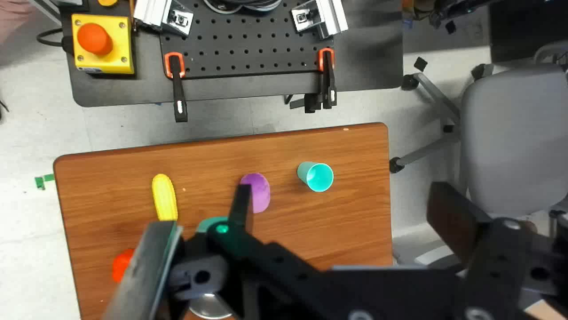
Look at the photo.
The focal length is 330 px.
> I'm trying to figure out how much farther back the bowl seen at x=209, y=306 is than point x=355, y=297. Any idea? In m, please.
Measured from the camera, the bowl seen at x=209, y=306 sits behind point x=355, y=297 by 0.510m.
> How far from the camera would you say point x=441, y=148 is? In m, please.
The depth at point x=441, y=148 is 1.485m.
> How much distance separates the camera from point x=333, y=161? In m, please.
Point x=333, y=161 appears at a camera distance of 0.643m.
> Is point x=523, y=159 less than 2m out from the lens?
Yes.
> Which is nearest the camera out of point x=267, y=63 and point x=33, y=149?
Looking at point x=267, y=63 and point x=33, y=149, what sits nearer the lens is point x=267, y=63.
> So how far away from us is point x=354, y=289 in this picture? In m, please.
The depth at point x=354, y=289 is 0.085m.
